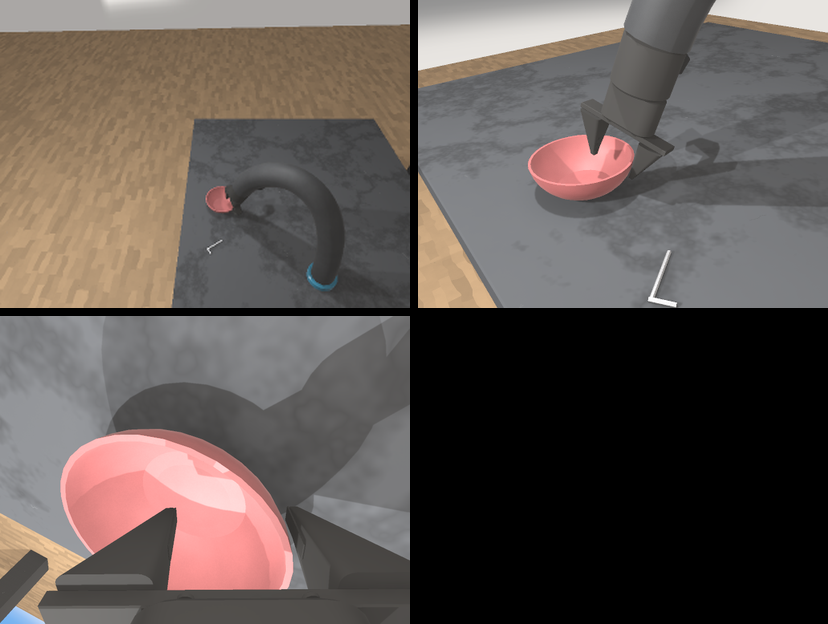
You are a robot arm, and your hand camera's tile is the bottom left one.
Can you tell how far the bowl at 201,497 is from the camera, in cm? 16.8cm
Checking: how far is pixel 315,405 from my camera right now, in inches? 4.7in
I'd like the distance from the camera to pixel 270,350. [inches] 4.5in
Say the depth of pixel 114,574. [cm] 7.9cm
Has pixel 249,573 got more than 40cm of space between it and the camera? no
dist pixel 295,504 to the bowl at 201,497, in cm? 5.4cm
